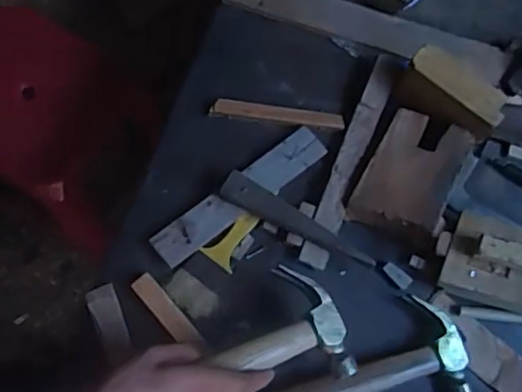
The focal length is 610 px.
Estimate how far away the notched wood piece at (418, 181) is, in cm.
65.5
